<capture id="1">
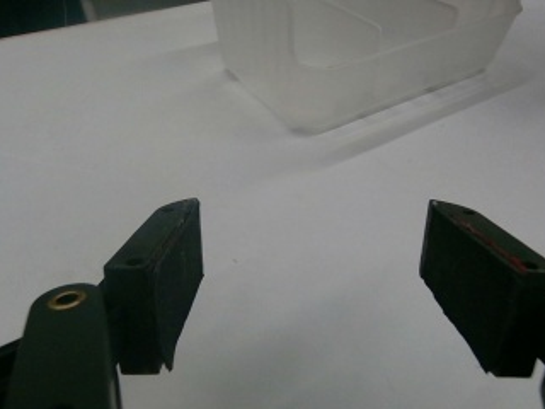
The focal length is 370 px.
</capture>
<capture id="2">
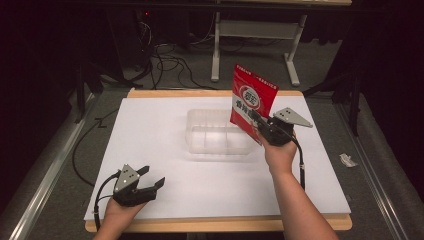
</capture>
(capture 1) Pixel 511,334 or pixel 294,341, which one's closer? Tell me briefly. Looks like pixel 511,334.
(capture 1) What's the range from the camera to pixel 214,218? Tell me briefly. Roughly 27.0 centimeters.
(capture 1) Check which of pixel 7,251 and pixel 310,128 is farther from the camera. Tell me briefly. Farther: pixel 310,128
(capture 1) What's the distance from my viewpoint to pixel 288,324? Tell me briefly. 21.5 centimeters.
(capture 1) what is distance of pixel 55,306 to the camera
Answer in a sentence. It's roughly 6.6 centimeters from the lens.
